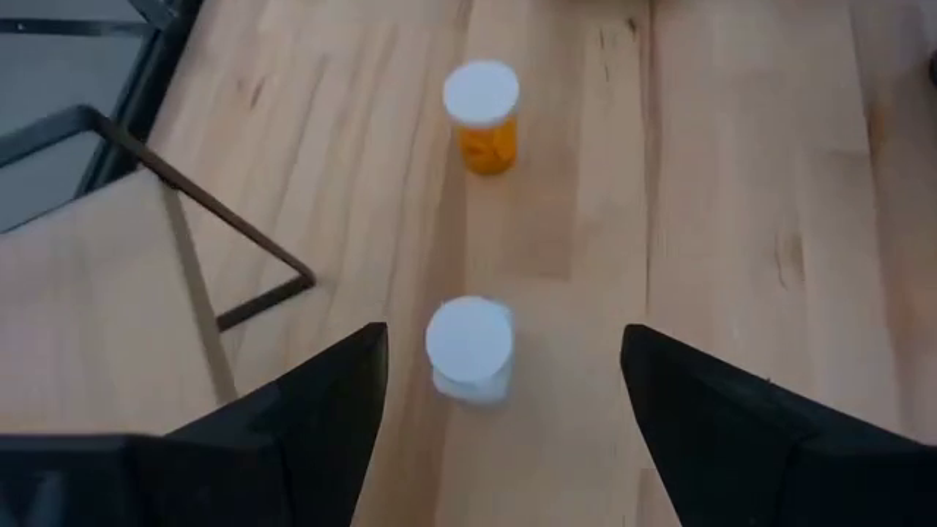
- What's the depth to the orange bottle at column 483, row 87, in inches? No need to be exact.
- roughly 11 in
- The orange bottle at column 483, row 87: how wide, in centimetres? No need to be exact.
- roughly 4 cm
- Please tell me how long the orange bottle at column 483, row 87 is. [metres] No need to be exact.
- roughly 0.07 m
